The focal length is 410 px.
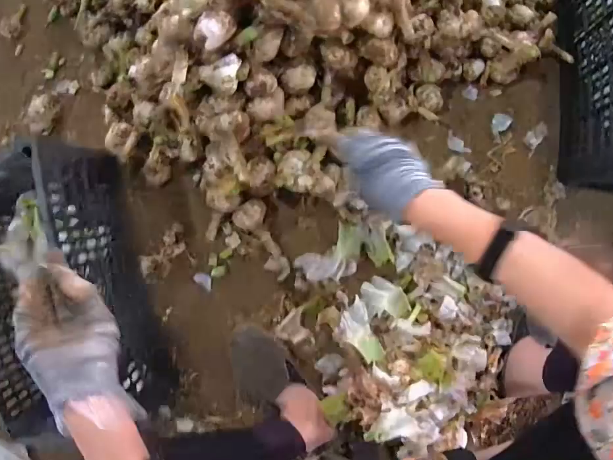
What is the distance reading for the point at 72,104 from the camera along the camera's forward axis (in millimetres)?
703

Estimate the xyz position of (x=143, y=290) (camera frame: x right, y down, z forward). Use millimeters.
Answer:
(-294, 108, 683)

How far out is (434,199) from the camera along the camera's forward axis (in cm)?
37.3

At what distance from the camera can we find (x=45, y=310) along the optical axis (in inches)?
12.10

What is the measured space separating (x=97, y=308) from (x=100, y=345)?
1.74 inches

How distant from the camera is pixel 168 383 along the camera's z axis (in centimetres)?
68.8

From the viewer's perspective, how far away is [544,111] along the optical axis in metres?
0.611

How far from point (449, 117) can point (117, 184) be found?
587mm

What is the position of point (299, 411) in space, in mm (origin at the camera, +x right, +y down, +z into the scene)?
(-17, 274, 572)

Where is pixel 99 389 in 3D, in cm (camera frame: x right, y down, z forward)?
(-15.5, 11.6, 25.5)

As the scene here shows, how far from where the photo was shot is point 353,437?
635 millimetres

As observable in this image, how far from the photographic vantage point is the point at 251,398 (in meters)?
0.661

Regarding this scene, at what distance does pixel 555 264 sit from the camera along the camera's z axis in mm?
285

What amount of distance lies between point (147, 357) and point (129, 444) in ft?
1.546

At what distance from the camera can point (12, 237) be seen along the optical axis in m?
0.582
